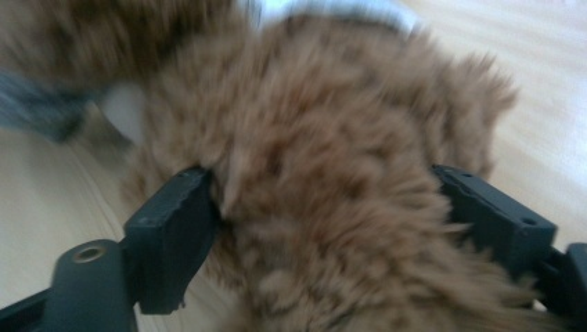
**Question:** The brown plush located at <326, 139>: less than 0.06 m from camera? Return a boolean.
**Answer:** False

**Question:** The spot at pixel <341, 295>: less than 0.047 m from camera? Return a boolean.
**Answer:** False

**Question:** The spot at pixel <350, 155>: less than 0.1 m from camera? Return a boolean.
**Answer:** True

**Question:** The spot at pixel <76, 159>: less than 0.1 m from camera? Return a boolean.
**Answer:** False

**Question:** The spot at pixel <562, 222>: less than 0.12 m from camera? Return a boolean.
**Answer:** False

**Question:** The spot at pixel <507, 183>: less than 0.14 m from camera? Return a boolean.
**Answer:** False

